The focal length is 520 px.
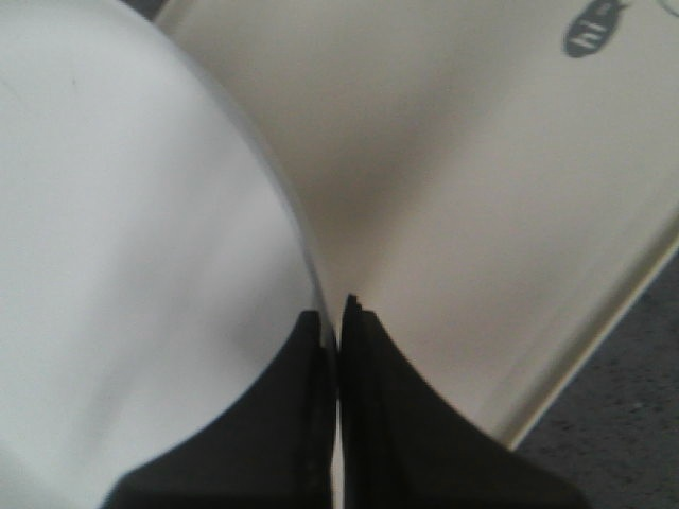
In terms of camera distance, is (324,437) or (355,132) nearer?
(324,437)

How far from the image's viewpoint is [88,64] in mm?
150

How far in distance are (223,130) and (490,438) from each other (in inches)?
4.47

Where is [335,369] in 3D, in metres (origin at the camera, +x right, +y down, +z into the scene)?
(-0.001, 0.032, 0.120)

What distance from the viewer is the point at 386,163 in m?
0.246

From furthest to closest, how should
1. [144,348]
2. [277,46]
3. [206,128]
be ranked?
[277,46] → [144,348] → [206,128]

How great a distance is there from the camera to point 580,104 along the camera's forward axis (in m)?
0.232

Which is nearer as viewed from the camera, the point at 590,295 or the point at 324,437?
the point at 324,437

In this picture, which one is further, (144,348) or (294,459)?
(144,348)

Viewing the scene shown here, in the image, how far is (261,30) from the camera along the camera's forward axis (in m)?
0.265

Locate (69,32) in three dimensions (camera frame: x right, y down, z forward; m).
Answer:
(-0.076, -0.056, 0.147)

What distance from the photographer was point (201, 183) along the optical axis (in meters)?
0.157

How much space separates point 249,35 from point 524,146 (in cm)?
14.6

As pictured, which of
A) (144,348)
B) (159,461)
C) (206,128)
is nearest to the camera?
(159,461)

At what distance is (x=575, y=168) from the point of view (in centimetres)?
23.1

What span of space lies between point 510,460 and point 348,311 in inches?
2.37

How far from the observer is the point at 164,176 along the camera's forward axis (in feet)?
0.516

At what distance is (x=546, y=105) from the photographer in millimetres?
235

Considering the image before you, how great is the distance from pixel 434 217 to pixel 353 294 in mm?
52

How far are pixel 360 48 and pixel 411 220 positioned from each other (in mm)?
87

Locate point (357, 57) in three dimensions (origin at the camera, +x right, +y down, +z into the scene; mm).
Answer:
(8, -84, 252)

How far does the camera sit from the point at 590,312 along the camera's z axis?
22.6cm

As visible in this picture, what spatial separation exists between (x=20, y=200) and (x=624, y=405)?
243 millimetres
